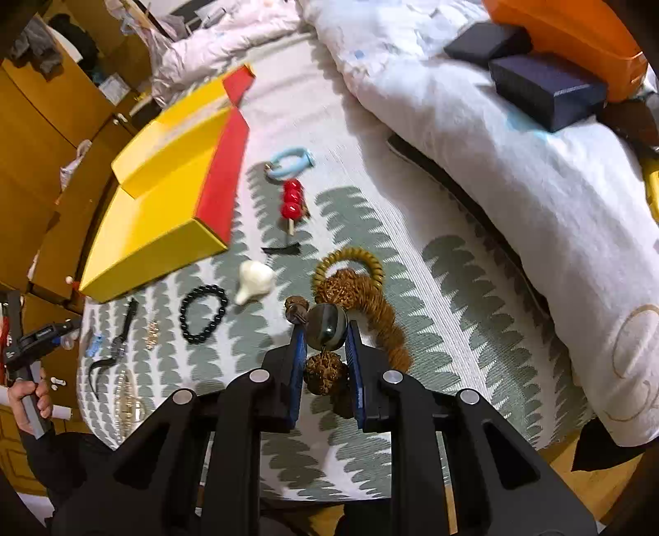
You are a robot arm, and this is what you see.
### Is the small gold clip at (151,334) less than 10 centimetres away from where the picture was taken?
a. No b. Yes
a. No

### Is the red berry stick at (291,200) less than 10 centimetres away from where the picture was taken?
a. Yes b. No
b. No

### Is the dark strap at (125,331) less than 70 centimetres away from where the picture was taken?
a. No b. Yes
b. Yes

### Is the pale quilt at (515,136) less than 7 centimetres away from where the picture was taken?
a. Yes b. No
b. No

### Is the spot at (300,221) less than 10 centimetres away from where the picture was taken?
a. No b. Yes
a. No

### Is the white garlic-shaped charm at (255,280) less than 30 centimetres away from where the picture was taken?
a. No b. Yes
b. Yes

